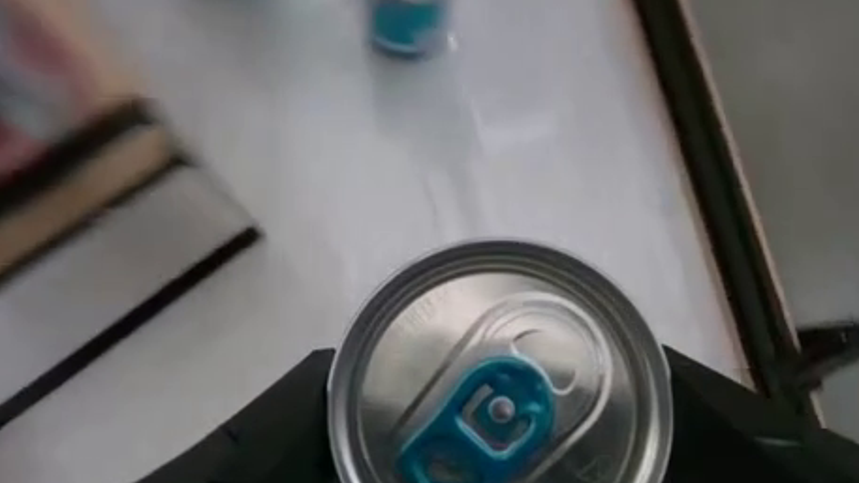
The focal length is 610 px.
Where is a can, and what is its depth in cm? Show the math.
Pixel: (500, 382)
Edges: (329, 417), (670, 417)
Apparent span = 670 − 329 = 341 px
Actual span ≈ 5.0 cm
Depth = focal length × actual span ÷ apparent span = 610 × 5.0 ÷ 341 = 8.9 cm
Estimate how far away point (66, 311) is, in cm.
34.3
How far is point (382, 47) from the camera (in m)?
0.38
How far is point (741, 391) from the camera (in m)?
0.09
